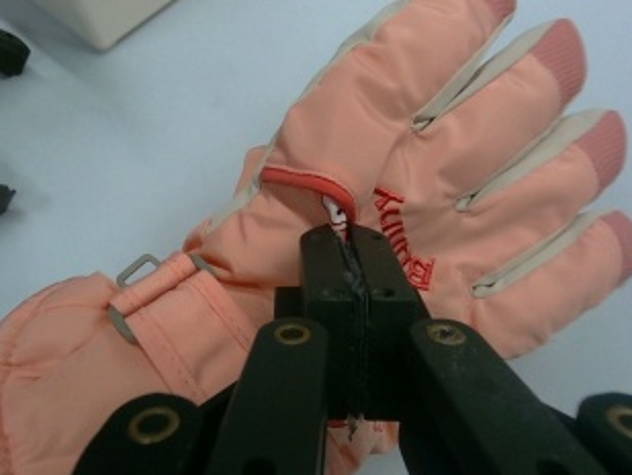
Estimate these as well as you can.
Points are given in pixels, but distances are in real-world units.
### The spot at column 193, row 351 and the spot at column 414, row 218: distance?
Estimated: 72 millimetres.

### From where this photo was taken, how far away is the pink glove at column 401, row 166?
It's roughly 128 millimetres from the lens.

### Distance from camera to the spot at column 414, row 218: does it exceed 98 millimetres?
Yes

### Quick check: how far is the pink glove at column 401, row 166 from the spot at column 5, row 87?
roughly 255 millimetres

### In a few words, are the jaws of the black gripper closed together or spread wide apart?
Closed together

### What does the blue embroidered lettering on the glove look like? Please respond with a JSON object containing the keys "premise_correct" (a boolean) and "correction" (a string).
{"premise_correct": false, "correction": "The embroidered lettering on the glove is red, not blue."}

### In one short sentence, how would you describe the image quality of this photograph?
The image is somewhat soft and grainy, with slightly muted colours.

